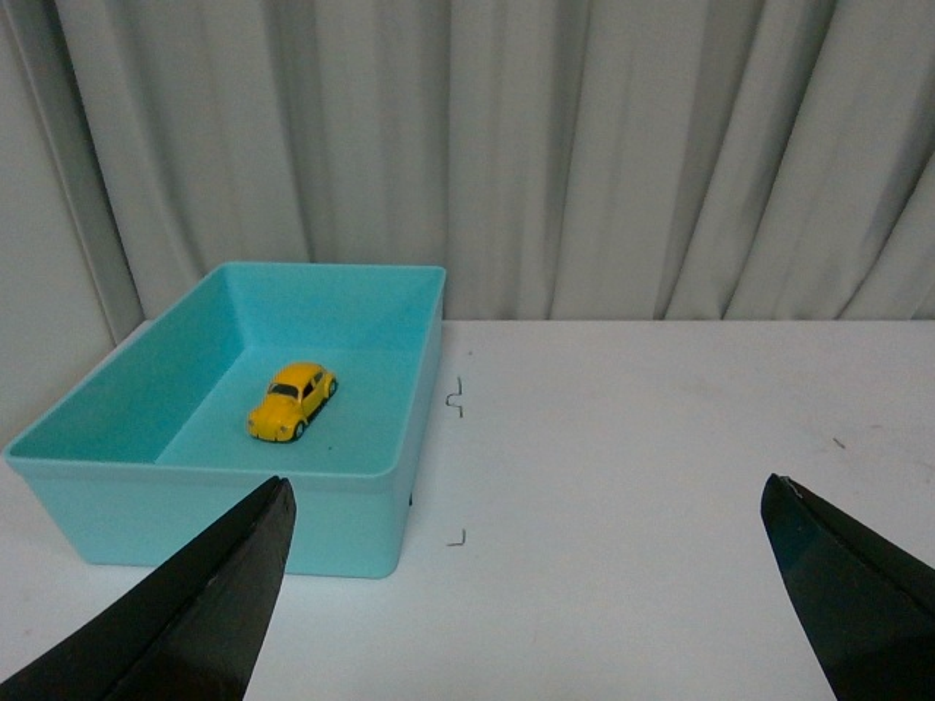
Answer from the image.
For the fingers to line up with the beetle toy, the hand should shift 158 millimetres left.
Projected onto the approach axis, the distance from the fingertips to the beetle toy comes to 335 millimetres.
